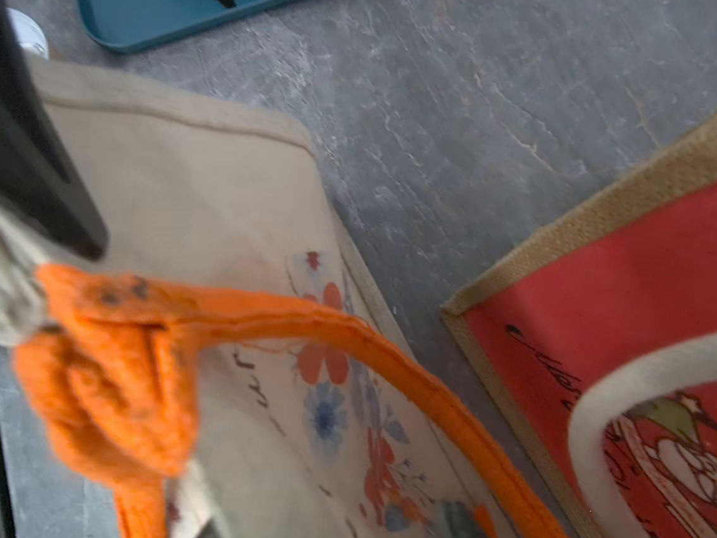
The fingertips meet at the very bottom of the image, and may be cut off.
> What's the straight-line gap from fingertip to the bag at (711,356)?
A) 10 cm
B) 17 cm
A
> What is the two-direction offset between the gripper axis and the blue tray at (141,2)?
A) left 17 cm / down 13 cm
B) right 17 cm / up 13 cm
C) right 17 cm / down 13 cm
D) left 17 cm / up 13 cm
D
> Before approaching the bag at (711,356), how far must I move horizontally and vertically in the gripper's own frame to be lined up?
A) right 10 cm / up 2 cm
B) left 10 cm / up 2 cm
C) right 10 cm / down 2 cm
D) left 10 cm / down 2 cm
A
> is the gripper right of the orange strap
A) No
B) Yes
B
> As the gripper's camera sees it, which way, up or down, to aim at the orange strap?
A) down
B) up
B
